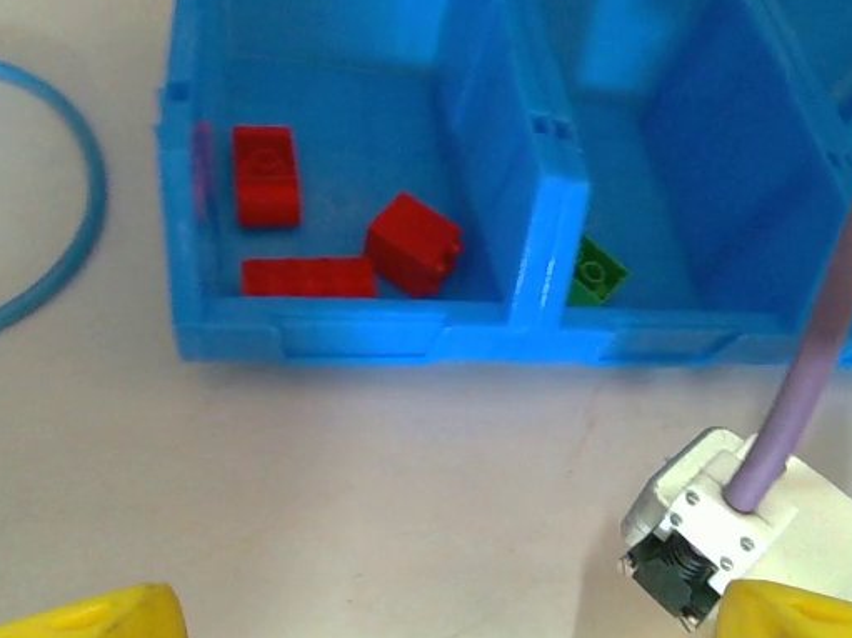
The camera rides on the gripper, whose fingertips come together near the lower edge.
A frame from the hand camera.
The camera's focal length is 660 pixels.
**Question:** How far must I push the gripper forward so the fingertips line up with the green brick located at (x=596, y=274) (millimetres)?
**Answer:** around 283 millimetres

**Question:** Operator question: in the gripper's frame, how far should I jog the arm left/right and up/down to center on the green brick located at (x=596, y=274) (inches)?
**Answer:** right by 3.3 inches, down by 1.4 inches

